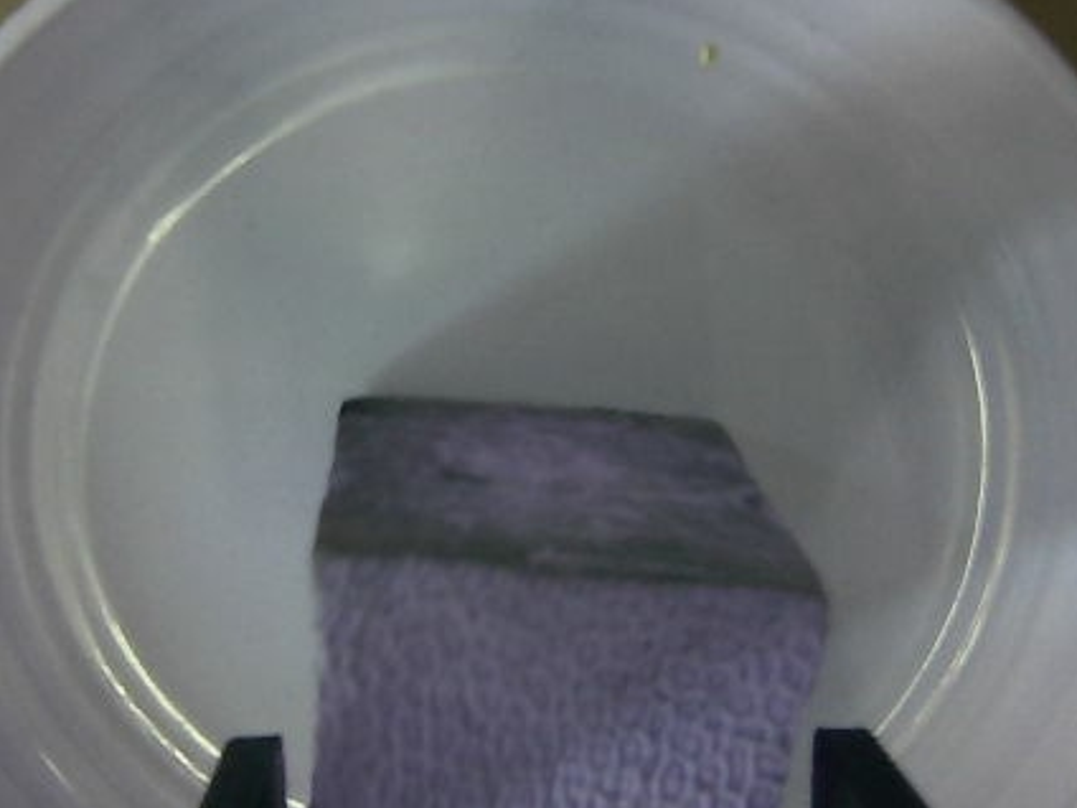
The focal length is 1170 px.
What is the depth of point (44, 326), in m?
0.178
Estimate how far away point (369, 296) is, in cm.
18.3
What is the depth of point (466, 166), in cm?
17.6
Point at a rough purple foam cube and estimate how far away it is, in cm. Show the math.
Position in the image: (572, 608)
Opposite edges: (323, 679), (796, 717)
Size in pixels = √((796 - 323)² + (717 - 679)²) = 475 px
True size ≈ 5.2 cm
Distance from the camera = focal length · true size / size in pixels = 1170 · 5.2 / 475 = 12.8 cm
